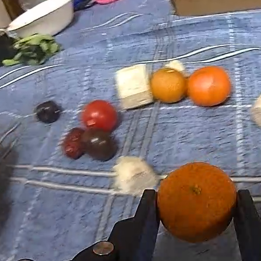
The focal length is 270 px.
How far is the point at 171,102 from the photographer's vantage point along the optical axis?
22.5 cm

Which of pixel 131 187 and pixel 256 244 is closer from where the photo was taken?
pixel 256 244

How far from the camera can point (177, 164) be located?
0.18 metres

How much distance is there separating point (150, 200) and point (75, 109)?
0.18 m

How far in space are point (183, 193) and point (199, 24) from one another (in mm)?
248

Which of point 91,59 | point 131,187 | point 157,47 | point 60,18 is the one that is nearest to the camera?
point 131,187

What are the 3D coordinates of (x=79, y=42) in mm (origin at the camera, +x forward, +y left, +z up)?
(404, 84, 134)

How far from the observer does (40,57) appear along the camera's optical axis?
15.84 inches

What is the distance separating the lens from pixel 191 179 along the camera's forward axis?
0.10 metres

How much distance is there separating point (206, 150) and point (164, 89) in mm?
65

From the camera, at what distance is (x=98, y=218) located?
17.5 cm

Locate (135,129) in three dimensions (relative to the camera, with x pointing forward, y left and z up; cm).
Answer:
(22.4, -0.4, 0.1)

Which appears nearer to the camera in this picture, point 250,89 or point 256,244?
point 256,244

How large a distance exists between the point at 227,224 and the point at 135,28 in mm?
319

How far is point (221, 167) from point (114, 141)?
0.273 feet

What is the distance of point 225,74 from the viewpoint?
197mm

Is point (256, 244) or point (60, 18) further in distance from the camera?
point (60, 18)

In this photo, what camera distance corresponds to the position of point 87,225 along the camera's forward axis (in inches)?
6.83

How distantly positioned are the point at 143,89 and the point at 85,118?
0.178 ft

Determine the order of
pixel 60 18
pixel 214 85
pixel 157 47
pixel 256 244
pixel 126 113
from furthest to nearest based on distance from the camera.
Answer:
pixel 60 18
pixel 157 47
pixel 126 113
pixel 214 85
pixel 256 244

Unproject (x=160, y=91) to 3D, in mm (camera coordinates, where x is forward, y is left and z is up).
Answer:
(221, -24, 32)

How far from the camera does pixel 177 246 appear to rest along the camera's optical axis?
0.465 feet

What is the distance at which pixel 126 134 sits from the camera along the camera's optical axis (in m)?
0.22
